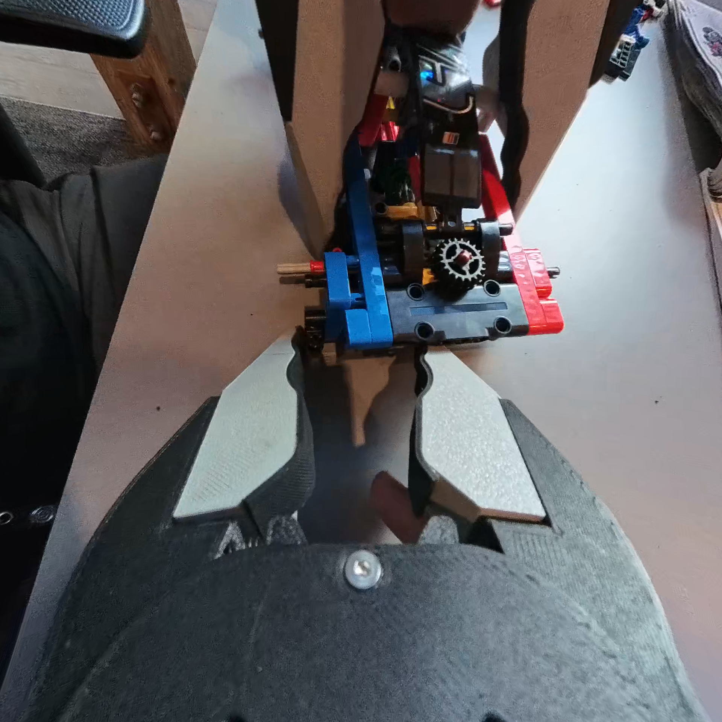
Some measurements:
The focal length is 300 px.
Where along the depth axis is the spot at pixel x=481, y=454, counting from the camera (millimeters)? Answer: Around 75 mm.
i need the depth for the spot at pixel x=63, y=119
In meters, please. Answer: Around 0.928 m.
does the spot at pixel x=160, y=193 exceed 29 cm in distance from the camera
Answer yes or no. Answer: No.
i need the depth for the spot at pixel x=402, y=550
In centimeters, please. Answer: Around 5.2 cm.
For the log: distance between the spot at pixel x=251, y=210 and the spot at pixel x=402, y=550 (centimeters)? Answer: Around 17.7 cm.
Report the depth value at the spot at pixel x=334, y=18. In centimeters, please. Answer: Around 8.6 cm.
